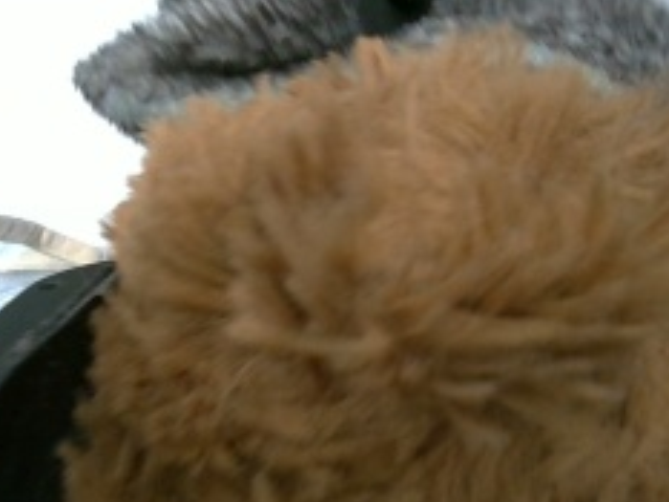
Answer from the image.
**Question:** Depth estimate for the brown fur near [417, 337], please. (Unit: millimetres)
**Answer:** 66

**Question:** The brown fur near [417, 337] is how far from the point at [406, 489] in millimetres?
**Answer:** 16

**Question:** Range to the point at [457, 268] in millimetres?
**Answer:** 67

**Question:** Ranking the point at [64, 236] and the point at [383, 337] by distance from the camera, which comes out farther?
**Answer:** point at [64, 236]

